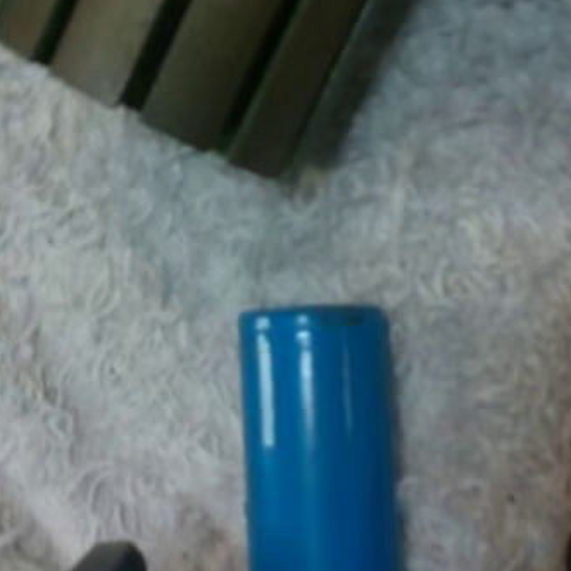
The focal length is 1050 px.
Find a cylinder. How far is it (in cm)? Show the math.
Location: (318, 370)
Edges: (246, 500), (396, 494)
Size in pixels = sqrt((396 - 246)^2 + (500 - 494)^2) = 150 px
Actual size: about 1.8 cm
Distance from the camera = focal length * actual size / size in pixels = 1050 * 1.8 / 150 = 12.6 cm
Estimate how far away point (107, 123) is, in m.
0.15
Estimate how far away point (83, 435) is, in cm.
15.0
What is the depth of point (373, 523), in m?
0.12
